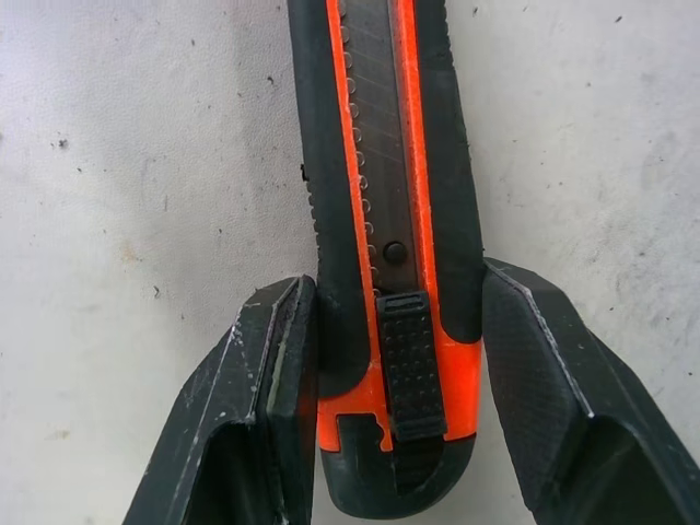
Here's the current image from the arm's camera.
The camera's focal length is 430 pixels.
Q: how far the utility knife at (x=389, y=218) from the point at (x=353, y=278)
A: roughly 1.5 centimeters
Q: What's the depth of the utility knife at (x=389, y=218) in this frame?
A: Looks like 9.2 centimeters.
Q: Give me the range from the camera to the point at (x=113, y=20).
A: The camera is 9.4 centimeters from the point at (x=113, y=20).
Q: What depth would a depth sensor at the camera report for the point at (x=488, y=194)?
A: 9.9 centimeters.
Q: Now find how far the point at (x=397, y=165) is from the point at (x=113, y=20).
A: Straight line: 7.1 centimeters.
Q: So how far away from us is the point at (x=216, y=242) in this picture?
A: Depth: 10.1 centimeters.
